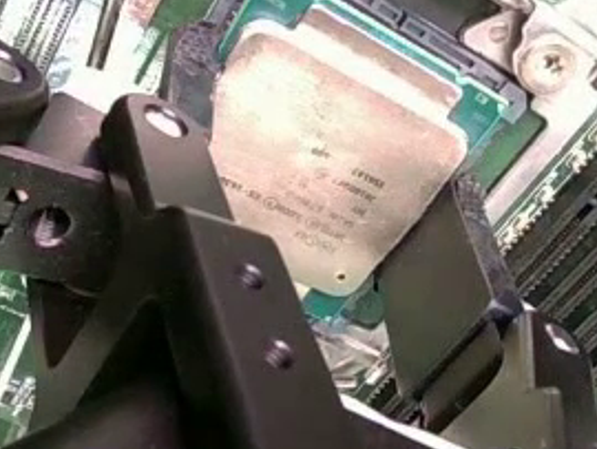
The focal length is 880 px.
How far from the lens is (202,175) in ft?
0.357

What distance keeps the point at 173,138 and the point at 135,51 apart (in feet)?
0.110

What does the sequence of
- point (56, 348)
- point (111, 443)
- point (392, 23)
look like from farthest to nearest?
point (392, 23) → point (56, 348) → point (111, 443)

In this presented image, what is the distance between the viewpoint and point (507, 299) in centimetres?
13.1

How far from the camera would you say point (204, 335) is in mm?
80

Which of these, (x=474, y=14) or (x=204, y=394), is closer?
(x=204, y=394)

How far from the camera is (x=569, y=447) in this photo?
0.100 m

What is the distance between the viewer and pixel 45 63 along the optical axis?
5.56 inches

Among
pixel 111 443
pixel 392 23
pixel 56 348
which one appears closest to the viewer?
pixel 111 443

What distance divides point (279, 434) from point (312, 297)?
0.092m

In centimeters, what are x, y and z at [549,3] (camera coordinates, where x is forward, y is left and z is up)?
(14.0, -3.9, 3.4)

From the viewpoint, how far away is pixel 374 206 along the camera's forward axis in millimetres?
150

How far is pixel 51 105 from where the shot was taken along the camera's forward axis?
0.120m

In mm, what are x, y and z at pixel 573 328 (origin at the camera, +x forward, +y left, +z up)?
(175, -54, -21)

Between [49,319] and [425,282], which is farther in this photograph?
[425,282]

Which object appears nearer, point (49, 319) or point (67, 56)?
point (49, 319)

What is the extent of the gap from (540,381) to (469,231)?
0.034m

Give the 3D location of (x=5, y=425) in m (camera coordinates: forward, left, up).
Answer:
(0.187, 0.064, -0.044)

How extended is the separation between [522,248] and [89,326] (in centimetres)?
9.1

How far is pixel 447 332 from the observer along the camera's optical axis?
5.35 inches

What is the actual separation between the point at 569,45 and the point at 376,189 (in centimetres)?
3.7

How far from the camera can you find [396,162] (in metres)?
0.144
